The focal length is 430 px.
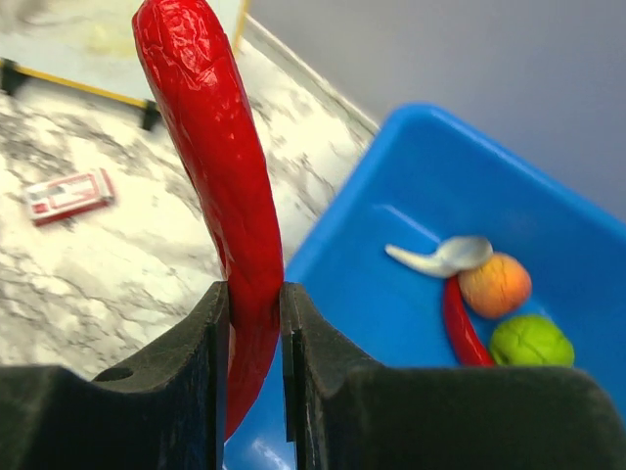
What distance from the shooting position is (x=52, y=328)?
34.4 cm

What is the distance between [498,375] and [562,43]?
0.43 metres

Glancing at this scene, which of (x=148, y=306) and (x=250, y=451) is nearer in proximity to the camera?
(x=250, y=451)

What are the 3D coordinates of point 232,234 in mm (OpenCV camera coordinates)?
(-25, 0, 127)

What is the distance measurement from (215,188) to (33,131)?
40.2cm

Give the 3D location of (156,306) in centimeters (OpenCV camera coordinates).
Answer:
(-14.4, 6.6, 37.7)

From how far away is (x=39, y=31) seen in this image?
40.2cm

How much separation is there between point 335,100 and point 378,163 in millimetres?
225

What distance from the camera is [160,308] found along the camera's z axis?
377mm

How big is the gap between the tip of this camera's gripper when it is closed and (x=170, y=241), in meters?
0.29

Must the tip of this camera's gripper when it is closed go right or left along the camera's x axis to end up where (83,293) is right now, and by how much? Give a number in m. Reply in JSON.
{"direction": "left", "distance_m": 0.187}

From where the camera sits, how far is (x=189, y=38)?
0.11 meters

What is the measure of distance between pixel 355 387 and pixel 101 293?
1.279ft

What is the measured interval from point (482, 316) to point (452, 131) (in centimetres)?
19.8

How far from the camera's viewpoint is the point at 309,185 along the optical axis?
481 millimetres

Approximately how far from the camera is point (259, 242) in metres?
0.13

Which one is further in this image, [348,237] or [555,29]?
[348,237]

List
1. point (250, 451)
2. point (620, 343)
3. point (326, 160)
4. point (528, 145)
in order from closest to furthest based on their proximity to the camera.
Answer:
1. point (250, 451)
2. point (620, 343)
3. point (528, 145)
4. point (326, 160)

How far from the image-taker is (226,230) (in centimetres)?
12.7

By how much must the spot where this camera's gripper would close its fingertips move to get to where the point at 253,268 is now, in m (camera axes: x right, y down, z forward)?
(0.001, -0.009, -0.017)

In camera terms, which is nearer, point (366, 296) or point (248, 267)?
point (248, 267)

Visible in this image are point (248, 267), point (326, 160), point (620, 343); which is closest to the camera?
point (248, 267)

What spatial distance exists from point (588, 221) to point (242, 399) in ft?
1.27

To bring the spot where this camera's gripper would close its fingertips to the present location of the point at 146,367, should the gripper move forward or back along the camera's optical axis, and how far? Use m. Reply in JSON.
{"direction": "back", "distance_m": 0.075}

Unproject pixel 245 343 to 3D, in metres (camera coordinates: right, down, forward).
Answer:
(-0.023, 0.036, 0.141)

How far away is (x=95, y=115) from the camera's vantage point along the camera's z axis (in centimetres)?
44.2

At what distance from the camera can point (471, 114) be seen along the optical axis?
46.6 centimetres
